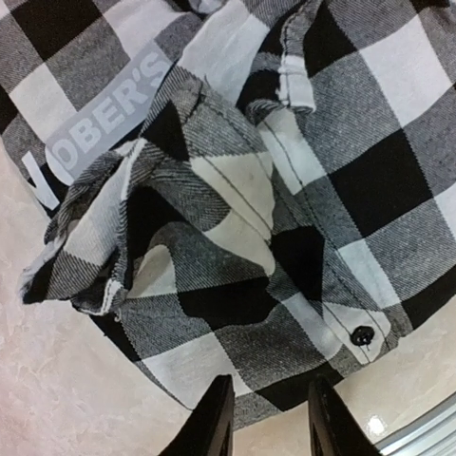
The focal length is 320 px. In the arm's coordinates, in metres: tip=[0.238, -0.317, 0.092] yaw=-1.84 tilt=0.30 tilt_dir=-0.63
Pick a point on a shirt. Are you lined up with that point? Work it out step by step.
Shirt: at (322, 173)
Where the gripper would land: (258, 314)
Offset right in the image ≈ 0.025 m
Offset up in the image ≈ 0.067 m
Image right, in the arm's axes = (cos(yaw), sin(yaw)) = (cos(-1.84), sin(-1.84)) = (-0.266, -0.964)
Image up, in the arm's axes = (-sin(yaw), cos(yaw)) = (0.964, -0.266)
Move = offset right × image right + offset up × image up = 0.025 × (-0.266, -0.964) + 0.067 × (0.964, -0.266) = (0.058, -0.042) m
Goal = tip + move = (0.238, -0.317) + (0.058, -0.042) = (0.296, -0.359) m
Distance to move = √(0.058² + (-0.042)²) = 0.072 m
Lined up (within 0.02 m)? 0.072 ≥ 0.02, so no
